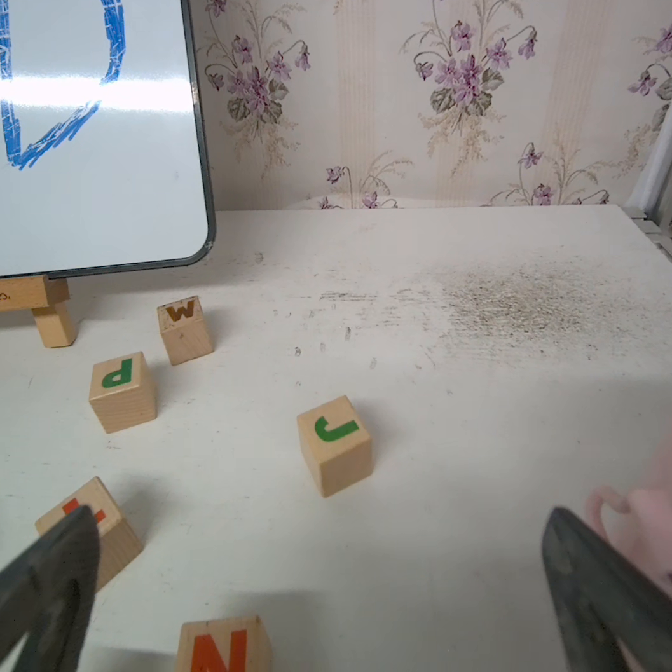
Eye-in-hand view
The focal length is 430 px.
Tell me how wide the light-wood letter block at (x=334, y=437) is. Around 3.3 cm across.
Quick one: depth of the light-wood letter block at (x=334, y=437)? 21.1 cm from the camera.
